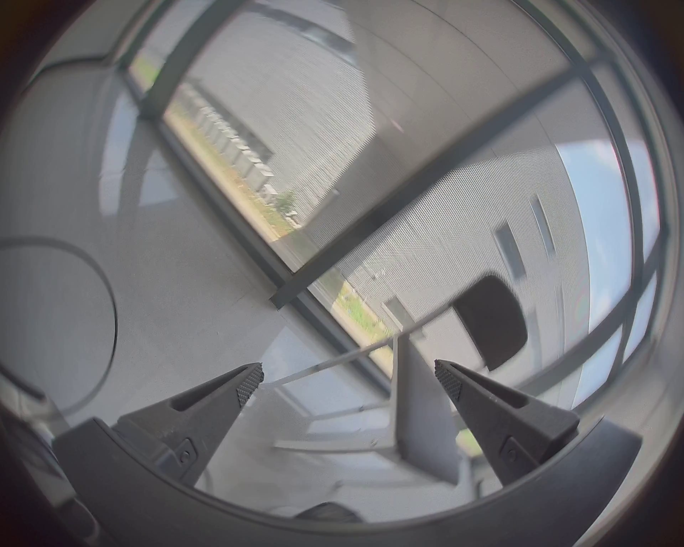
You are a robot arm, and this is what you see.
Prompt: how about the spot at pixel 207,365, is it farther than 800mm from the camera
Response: No

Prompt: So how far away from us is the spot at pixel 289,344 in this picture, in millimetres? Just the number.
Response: 704

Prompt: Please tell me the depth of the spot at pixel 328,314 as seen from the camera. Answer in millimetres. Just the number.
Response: 912

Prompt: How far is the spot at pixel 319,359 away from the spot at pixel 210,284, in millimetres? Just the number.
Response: 540

